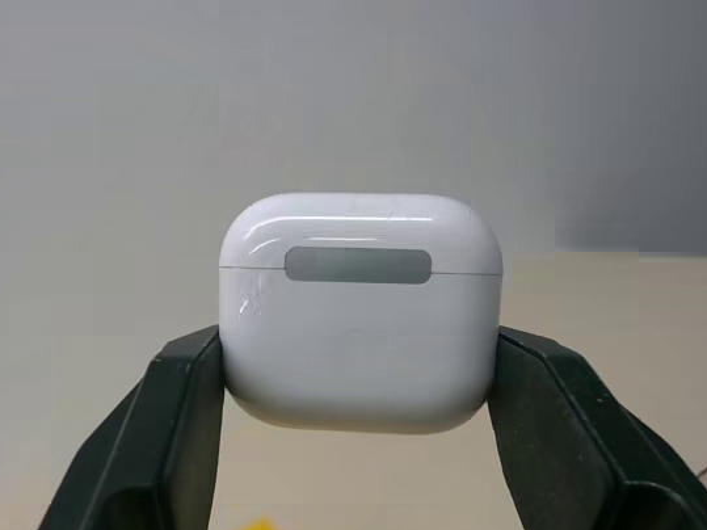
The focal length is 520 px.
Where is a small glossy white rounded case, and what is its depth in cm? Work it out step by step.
Position in the image: (360, 298)
Opposite edges: (221, 313), (499, 313)
Size in pixels = 499 - 221 = 278 px
True size ~ 4.8 cm
Depth = focal length * true size / size in pixels = 520 * 4.8 / 278 = 9.0 cm
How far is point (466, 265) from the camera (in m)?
0.086
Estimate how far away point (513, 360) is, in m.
0.085
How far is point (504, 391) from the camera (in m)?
0.087
